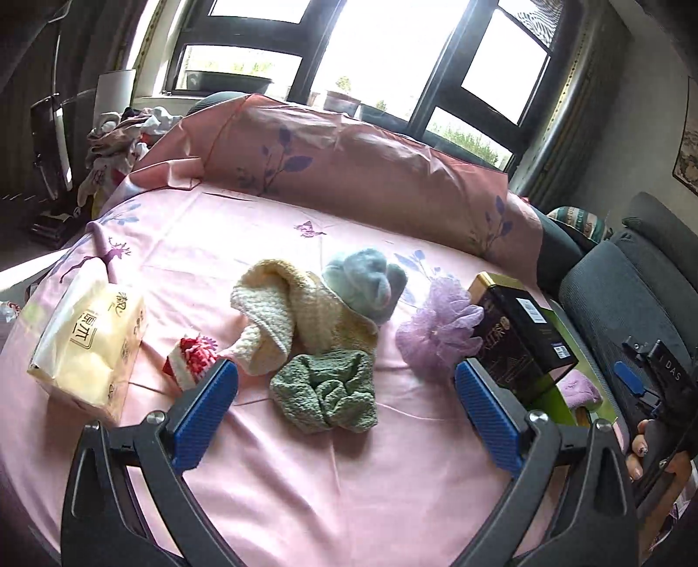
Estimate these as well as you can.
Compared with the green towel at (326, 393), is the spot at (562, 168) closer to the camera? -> no
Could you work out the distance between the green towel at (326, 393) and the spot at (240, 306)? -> The distance is about 0.117 metres.
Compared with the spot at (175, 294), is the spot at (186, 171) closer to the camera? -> no
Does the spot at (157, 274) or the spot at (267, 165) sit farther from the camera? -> The spot at (267, 165) sits farther back.
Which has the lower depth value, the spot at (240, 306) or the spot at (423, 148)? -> It's the spot at (240, 306).
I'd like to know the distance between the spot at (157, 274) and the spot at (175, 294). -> ~0.044 metres
